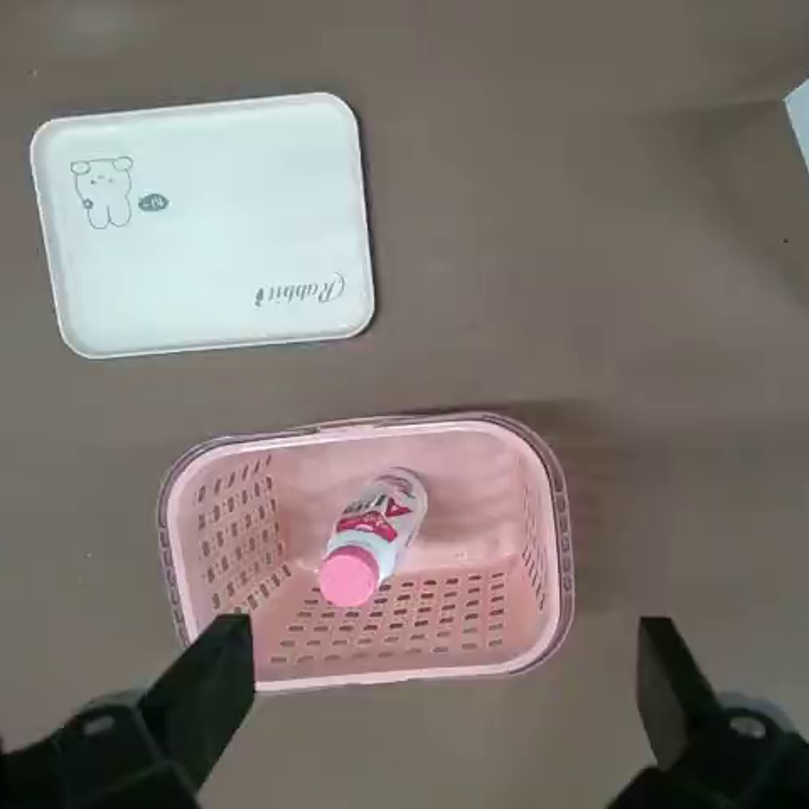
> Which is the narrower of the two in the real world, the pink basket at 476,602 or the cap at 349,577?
cap
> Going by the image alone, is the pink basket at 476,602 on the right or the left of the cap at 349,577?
right
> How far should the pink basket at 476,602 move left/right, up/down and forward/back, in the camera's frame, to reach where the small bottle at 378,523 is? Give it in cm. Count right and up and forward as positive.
-7.2, 8.6, -9.3
